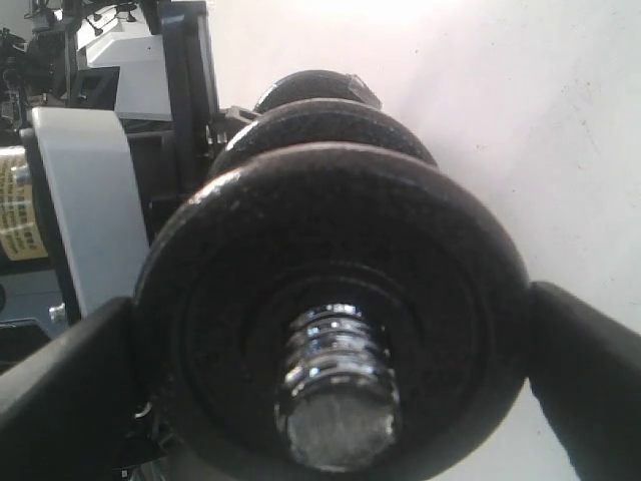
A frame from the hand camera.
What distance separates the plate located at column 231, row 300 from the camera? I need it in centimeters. 9.4 centimeters
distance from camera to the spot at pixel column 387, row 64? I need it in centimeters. 38.7 centimeters
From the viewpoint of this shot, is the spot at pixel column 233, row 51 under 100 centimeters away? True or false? true
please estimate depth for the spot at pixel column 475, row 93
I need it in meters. 0.308 meters
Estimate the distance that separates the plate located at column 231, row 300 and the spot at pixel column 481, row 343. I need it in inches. 1.9 inches
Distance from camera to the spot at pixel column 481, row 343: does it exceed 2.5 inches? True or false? true
